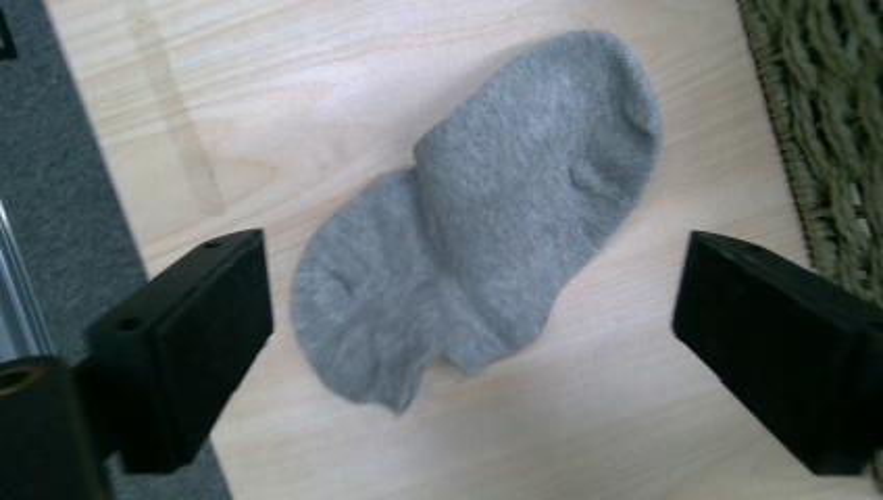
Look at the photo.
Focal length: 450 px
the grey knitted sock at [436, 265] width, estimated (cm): 7.4
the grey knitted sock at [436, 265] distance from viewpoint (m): 0.160
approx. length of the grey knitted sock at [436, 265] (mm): 153
